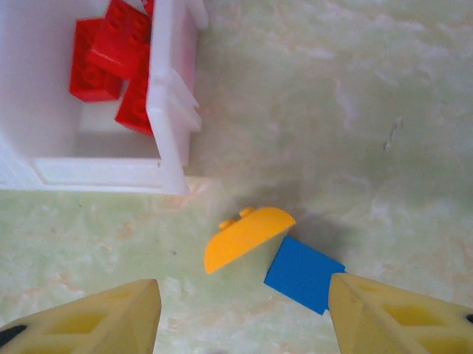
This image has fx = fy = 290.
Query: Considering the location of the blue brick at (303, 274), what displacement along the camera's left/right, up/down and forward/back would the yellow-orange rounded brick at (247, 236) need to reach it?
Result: 3.3 cm right, then 2.1 cm down, then 0.8 cm back.
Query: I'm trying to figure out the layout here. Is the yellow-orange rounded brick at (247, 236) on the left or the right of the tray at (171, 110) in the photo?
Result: Right.
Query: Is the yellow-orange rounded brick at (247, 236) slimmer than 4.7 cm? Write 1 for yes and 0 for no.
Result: 1
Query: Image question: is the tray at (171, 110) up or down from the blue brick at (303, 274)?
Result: Up.
